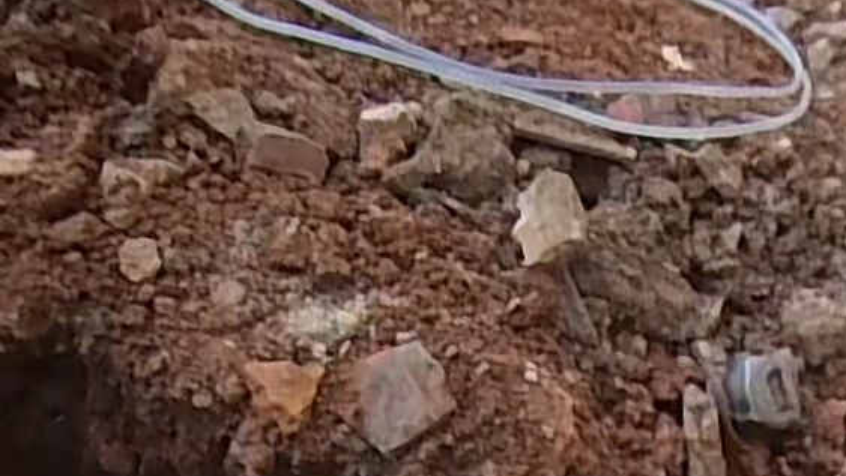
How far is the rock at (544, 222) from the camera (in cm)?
76.1
